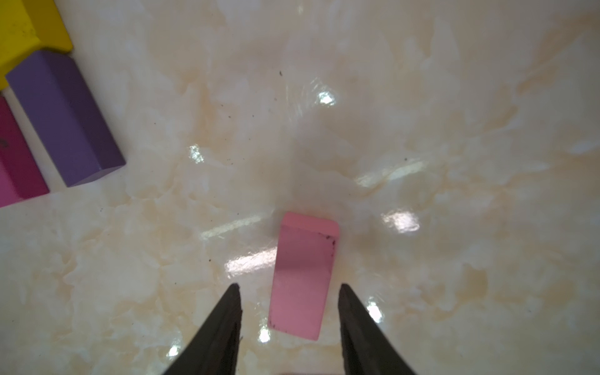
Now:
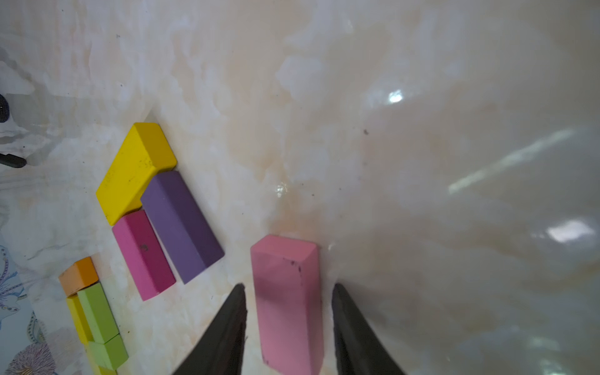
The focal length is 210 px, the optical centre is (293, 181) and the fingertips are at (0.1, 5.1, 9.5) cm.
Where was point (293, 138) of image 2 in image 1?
[221, 62]
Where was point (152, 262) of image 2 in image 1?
[13, 163]
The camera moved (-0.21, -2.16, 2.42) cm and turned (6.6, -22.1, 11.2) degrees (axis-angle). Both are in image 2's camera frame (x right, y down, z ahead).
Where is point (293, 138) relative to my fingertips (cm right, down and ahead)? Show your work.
Same point in image 1: (221, 62)
Lens distortion: small, but non-square pixels can throw off triangulation
Depth by eye ≈ 9.8 cm
Right of the camera = (x - centre x) · depth / focal length = (293 - 293) · 9.8 / 210 = 0.0 cm
Down from the camera = (y - centre y) · depth / focal length = (138 - 181) · 9.8 / 210 = -2.0 cm
From the fingertips = (right, down, depth) - fingertips = (0.0, -2.0, 9.8) - (0.1, 5.1, 9.5) = (-0.1, -7.1, 0.3) cm
Between the fingers? no
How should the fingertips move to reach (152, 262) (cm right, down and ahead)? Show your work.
Same point in image 1: (13, 163)
Lens distortion: small, but non-square pixels can throw off triangulation
Depth by eye ≈ 15.8 cm
Right of the camera ≈ -10.7 cm
Down from the camera ≈ 5.8 cm
From the fingertips = (right, down, depth) - fingertips = (-10.7, 5.8, 15.8) - (0.1, 5.1, 9.5) = (-10.8, 0.7, 6.3) cm
Between the fingers? no
